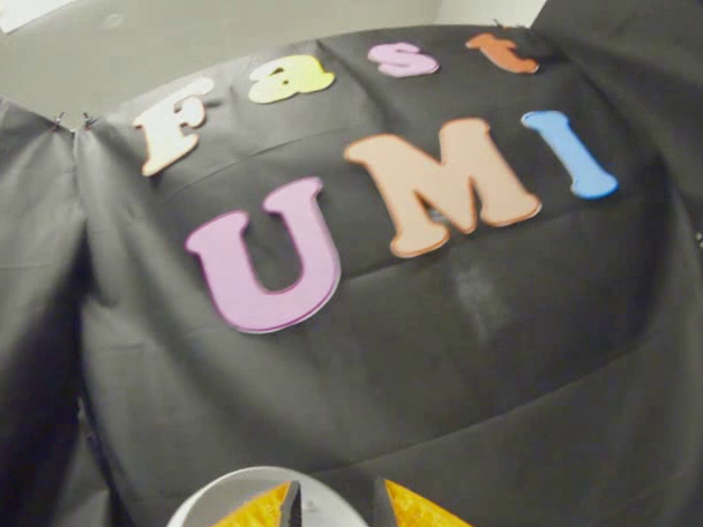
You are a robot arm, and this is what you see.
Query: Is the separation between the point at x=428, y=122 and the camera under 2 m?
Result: Yes.
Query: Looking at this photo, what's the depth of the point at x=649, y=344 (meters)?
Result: 0.58
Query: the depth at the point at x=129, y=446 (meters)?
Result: 0.56
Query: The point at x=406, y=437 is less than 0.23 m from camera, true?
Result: No.
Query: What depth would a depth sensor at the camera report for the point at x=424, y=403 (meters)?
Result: 0.58
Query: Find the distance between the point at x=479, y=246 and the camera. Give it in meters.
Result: 0.66
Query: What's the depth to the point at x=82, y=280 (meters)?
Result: 0.69
